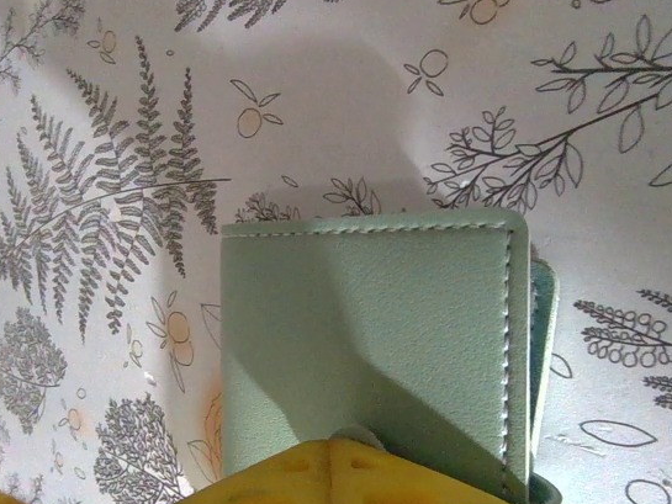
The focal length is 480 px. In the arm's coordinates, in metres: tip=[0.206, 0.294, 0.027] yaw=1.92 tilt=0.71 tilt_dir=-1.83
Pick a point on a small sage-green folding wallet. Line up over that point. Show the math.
Small sage-green folding wallet: pixel (359, 338)
Going straight down, the gripper lands at: (386, 429)
Error right in the picture: about 0.004 m
Error up in the picture: about 0.024 m
Picture right, in the arm's axes = (cos(yaw), sin(yaw)) = (cos(1.92), sin(1.92)) = (-0.342, 0.940)
Picture up, in the arm's axes = (-sin(yaw), cos(yaw)) = (-0.940, -0.342)
Move = error right * picture right + error up * picture up = 0.004 * (-0.342, 0.940) + 0.024 * (-0.940, -0.342) = (-0.024, -0.004) m
Goal = tip + move = (0.206, 0.294) + (-0.024, -0.004) = (0.182, 0.290) m
Length of the move = sqrt((-0.024)^2 + (-0.004)^2) = 0.024 m
Lined up already (within 0.02 m)? 0.024 >= 0.02, so no
